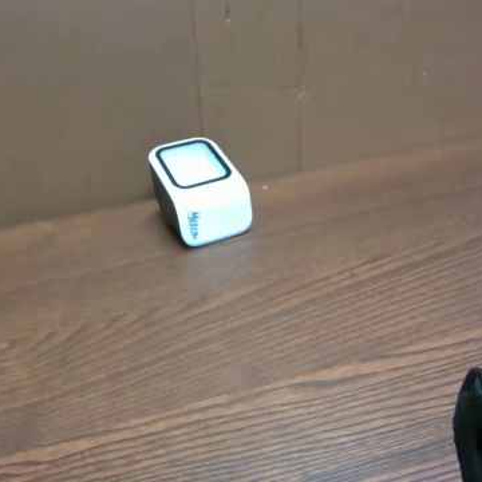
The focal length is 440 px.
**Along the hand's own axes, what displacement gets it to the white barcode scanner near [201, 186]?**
1.4 centimeters to the right, 8.4 centimeters down, 38.9 centimeters forward

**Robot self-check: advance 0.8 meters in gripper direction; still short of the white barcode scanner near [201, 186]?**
No

